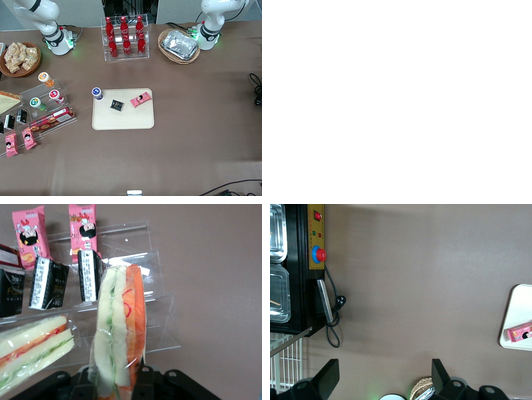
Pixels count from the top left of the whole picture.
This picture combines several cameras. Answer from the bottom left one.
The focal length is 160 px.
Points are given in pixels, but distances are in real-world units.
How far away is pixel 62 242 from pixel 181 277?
0.29m

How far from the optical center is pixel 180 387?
0.304 feet

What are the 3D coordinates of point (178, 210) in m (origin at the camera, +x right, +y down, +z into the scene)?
(0.107, -0.217, 0.369)

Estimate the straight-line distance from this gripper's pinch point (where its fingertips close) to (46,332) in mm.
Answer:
105

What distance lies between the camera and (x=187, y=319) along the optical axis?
1.226 feet

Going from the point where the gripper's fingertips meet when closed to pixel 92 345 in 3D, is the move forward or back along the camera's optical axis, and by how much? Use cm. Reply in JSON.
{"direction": "back", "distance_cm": 2.8}

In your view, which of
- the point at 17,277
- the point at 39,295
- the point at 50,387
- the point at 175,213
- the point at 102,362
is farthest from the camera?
the point at 175,213

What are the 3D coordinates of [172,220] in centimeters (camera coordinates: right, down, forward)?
(9.5, -19.4, 36.9)

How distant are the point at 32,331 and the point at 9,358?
0.03m

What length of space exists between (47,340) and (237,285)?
40.9 cm

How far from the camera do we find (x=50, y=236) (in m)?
0.36

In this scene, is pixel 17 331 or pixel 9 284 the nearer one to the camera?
pixel 17 331

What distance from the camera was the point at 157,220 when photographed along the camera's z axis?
36.8cm

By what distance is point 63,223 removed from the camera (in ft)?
1.19

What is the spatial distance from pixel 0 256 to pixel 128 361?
309mm

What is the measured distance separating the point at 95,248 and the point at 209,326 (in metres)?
0.31

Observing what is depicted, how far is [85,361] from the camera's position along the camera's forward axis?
37.4 centimetres

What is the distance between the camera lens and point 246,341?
14.87 inches

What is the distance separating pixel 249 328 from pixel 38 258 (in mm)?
462

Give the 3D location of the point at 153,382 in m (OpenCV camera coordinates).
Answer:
(0.012, 0.048, 0.094)

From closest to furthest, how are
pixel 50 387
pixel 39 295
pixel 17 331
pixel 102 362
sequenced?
pixel 50 387, pixel 102 362, pixel 17 331, pixel 39 295

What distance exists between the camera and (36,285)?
22.3 centimetres

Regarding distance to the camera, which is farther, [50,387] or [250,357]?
[250,357]

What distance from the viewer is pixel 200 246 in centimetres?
37.2

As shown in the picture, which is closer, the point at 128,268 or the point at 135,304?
the point at 135,304

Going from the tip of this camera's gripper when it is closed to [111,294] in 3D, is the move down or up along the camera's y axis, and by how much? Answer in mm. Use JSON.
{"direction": "up", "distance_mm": 60}

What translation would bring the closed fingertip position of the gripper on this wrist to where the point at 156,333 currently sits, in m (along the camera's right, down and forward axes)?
(0.066, 0.021, 0.218)
